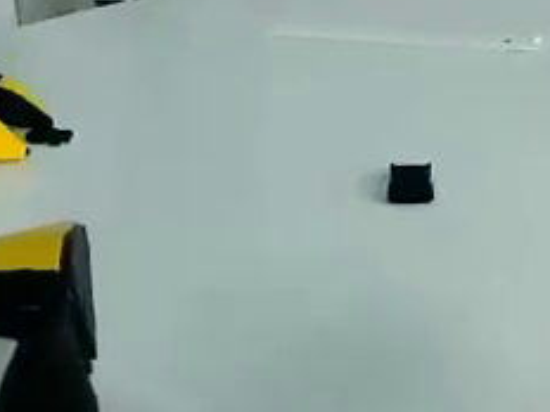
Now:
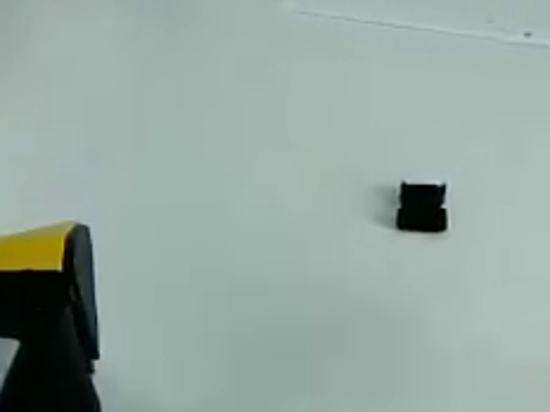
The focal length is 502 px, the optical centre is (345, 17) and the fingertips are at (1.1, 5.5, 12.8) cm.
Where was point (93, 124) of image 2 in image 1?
[100, 139]
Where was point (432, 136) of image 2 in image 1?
[420, 131]
